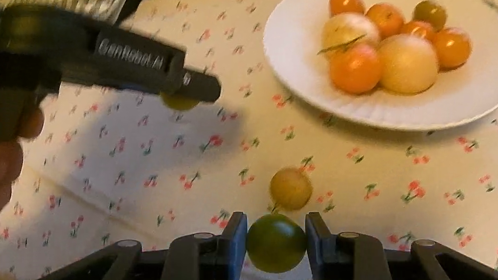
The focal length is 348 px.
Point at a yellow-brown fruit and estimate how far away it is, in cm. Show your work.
Pixel: (291, 187)
Edges: (291, 167), (291, 211)
Apparent size = 211 - 167 = 44 px
Physical size ≈ 2.7 cm
Depth = focal length × physical size / apparent size = 348 × 2.7 / 44 = 21.4 cm
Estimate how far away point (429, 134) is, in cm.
24.0
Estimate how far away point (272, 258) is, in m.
0.128
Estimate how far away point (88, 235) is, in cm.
22.5
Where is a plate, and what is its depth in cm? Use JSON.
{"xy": [292, 75], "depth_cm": 24.2}
